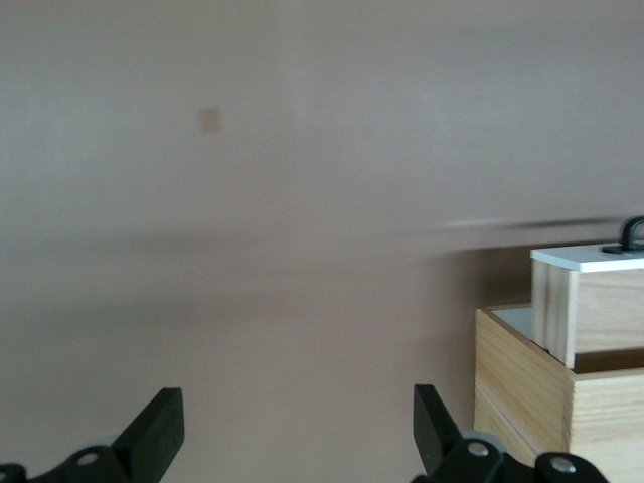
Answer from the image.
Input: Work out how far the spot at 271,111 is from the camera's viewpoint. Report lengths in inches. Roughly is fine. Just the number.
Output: 19
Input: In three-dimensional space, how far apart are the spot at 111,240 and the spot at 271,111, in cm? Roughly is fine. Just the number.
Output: 27
